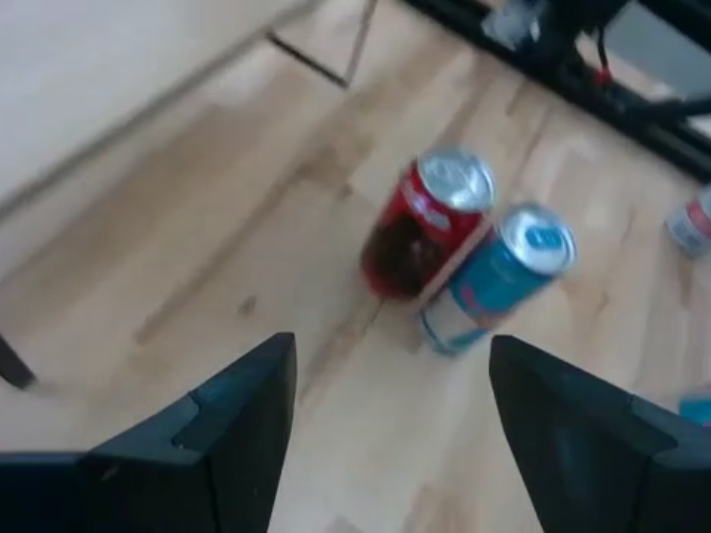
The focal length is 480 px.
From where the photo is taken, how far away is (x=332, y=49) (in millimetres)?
541

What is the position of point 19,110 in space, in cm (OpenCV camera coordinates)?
(-15.6, -7.2, 21.9)

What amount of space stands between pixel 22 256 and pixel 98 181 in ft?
0.268

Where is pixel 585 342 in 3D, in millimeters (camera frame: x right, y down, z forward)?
(205, 68, 428)

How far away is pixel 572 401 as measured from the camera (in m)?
0.074

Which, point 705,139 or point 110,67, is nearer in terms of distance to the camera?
point 110,67

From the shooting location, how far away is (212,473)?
5.9 cm

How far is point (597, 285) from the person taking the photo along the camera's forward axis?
1.533 ft

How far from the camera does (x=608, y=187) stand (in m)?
0.552

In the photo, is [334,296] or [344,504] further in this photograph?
[334,296]

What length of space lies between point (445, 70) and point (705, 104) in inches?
11.81

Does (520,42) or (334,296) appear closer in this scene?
(334,296)

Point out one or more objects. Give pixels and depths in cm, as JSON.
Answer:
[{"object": "red can", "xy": [428, 222], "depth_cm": 30.6}, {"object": "blue can", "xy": [502, 274], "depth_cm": 28.7}]

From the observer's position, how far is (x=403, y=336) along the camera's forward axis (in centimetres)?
38.0

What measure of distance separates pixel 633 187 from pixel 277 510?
523mm

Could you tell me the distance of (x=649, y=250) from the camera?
0.514 metres

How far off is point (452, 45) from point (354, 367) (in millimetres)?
455

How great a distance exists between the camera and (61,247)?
341 mm
